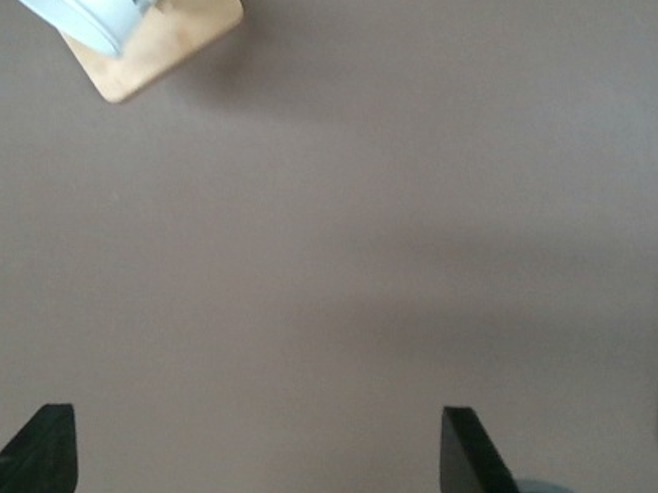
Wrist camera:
the surface at (471, 132) distance from lens (centimetres): 60.7
the surface at (522, 232) distance from lens (centimetres): 62.4
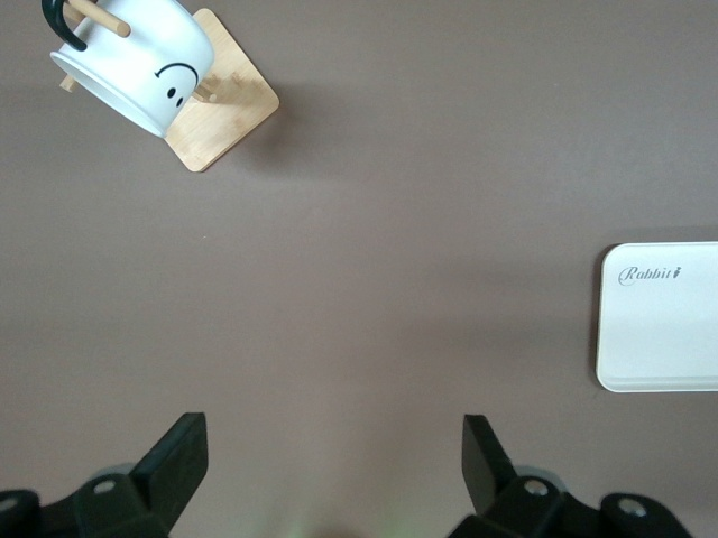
the surface at (82, 257) distance from lens (centimetres): 63.9
the surface at (341, 129) distance from lens (centimetres): 60.5
